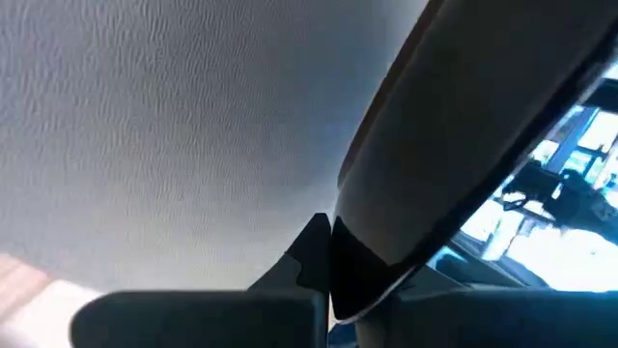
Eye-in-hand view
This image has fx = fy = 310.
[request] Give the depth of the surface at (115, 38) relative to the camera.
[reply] Approximately 98 millimeters.
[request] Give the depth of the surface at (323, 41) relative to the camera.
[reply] Approximately 157 millimeters.
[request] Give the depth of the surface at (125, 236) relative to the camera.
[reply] Approximately 131 millimeters.
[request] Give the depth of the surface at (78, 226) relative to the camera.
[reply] Approximately 116 millimeters.
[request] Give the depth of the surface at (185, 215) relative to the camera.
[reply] Approximately 146 millimeters.
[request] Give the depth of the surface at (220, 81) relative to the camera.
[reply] Approximately 129 millimeters.
